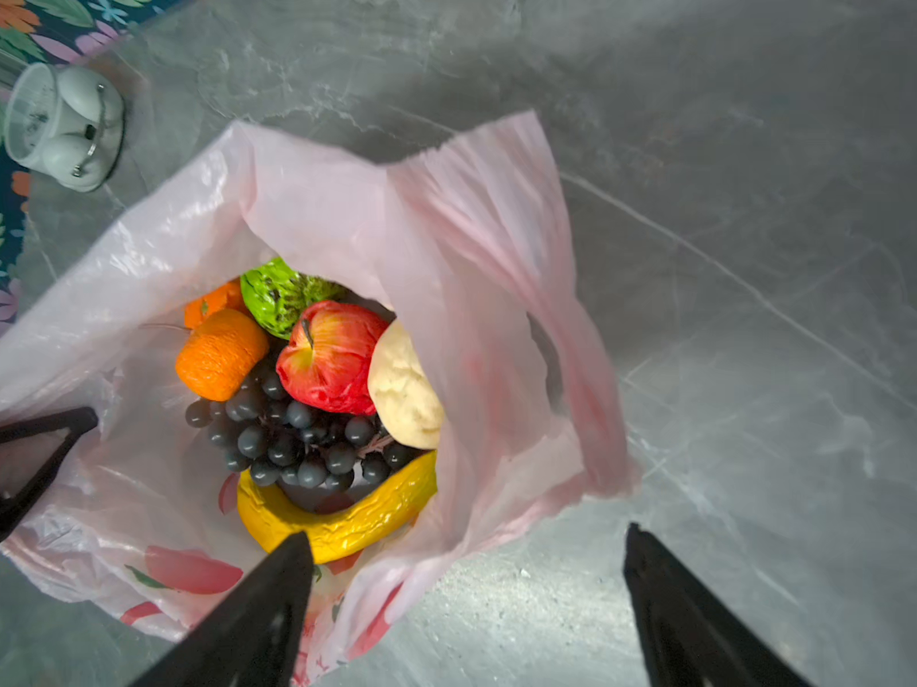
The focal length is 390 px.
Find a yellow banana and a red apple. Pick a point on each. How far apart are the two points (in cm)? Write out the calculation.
Yellow banana: at (344, 527), depth: about 20.7 cm
Red apple: at (328, 356), depth: about 21.8 cm
Difference in the image plane: about 8.6 cm
Depth difference = 21.8 - 20.7 = 1.1 cm
Total distance = sqrt(difference in the image plane^2 + depth difference^2) = sqrt(8.6^2 + 1.1^2) = 8.7 cm
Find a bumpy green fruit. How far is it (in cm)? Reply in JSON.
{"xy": [278, 298], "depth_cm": 23.2}
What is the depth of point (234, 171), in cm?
15.0
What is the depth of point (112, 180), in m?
0.428
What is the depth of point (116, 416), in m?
0.256
